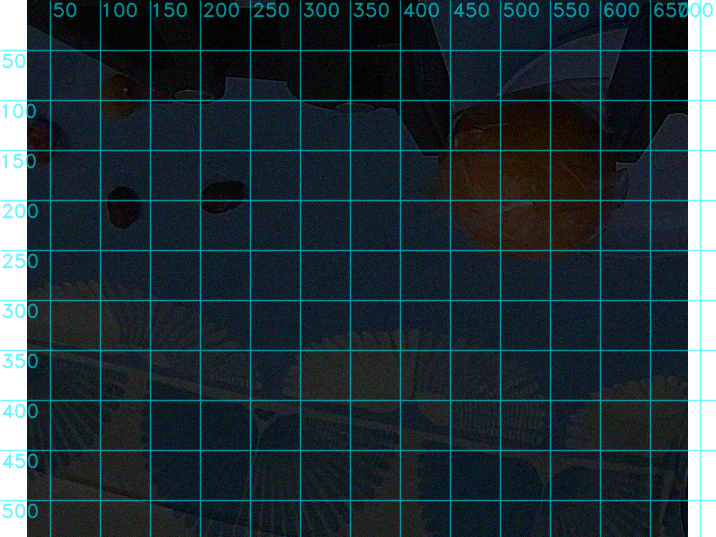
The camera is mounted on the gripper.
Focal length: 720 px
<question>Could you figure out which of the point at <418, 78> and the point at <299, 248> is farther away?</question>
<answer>point at <299, 248></answer>
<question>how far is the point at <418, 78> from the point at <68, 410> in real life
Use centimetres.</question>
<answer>74.7</answer>
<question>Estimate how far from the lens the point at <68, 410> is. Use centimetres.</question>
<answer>75.0</answer>
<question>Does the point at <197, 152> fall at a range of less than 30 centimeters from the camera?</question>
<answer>no</answer>
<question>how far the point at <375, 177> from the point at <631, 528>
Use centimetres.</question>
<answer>48.4</answer>
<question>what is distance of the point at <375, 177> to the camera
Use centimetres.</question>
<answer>48.9</answer>
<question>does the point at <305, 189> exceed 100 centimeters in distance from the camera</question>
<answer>no</answer>
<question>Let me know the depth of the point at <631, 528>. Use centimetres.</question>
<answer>69.6</answer>
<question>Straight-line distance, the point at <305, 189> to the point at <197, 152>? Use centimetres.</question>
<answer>8.1</answer>
